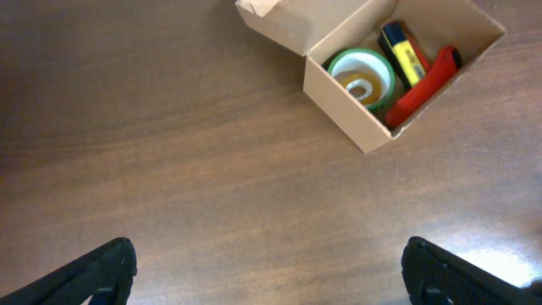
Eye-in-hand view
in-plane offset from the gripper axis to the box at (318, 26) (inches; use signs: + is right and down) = (+2.2, -2.5)
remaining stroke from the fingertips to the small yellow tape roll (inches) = 13.3
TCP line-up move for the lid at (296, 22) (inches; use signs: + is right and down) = (+1.2, -2.7)
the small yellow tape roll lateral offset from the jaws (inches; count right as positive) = +5.2
